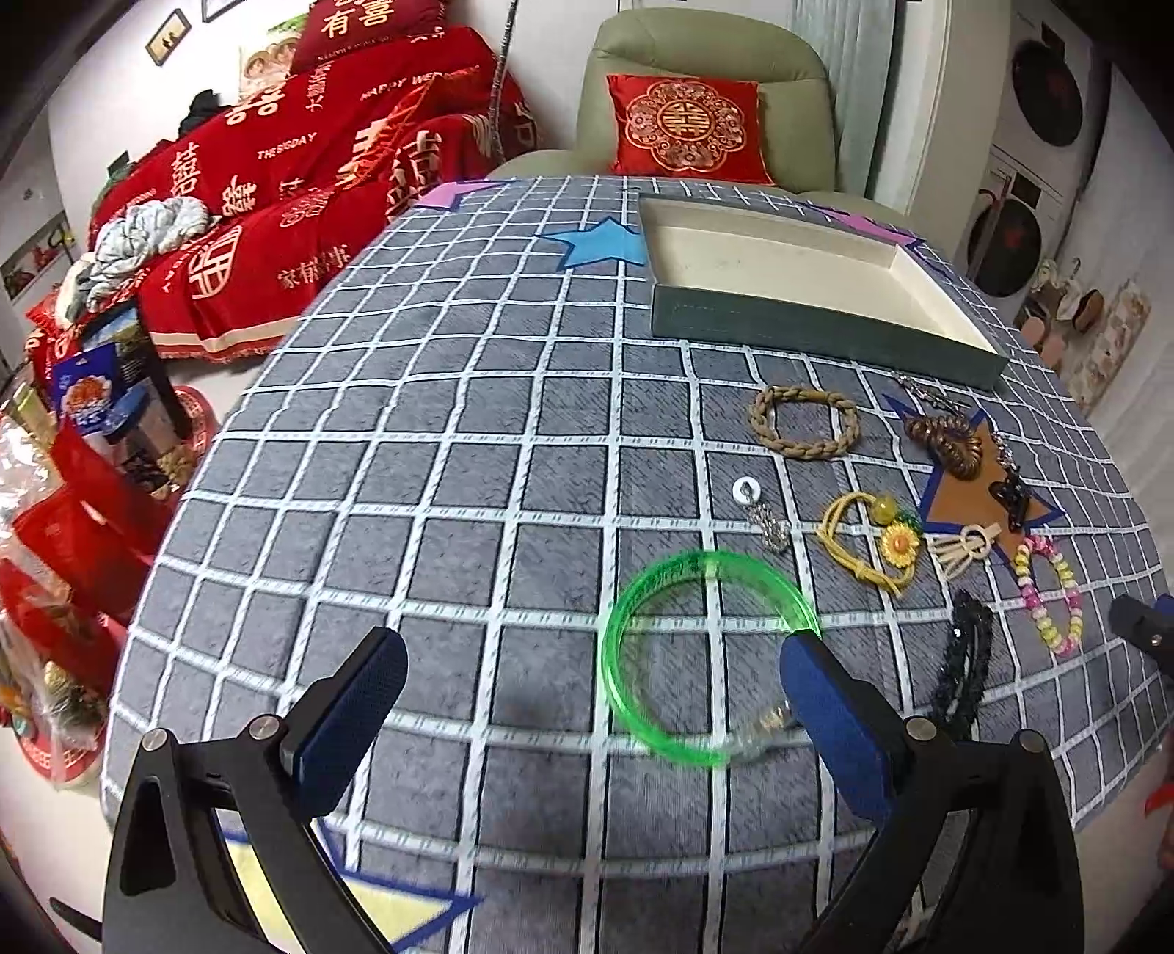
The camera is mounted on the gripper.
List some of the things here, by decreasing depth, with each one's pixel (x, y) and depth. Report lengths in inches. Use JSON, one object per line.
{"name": "brown coil hair tie", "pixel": [952, 439], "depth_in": 8.1}
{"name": "brown braided bracelet", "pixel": [828, 449], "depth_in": 7.8}
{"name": "silver chain necklace", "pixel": [746, 491], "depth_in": 7.3}
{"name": "yellow flower hair tie", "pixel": [900, 541], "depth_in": 6.5}
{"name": "green bracelet", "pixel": [794, 612], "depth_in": 6.1}

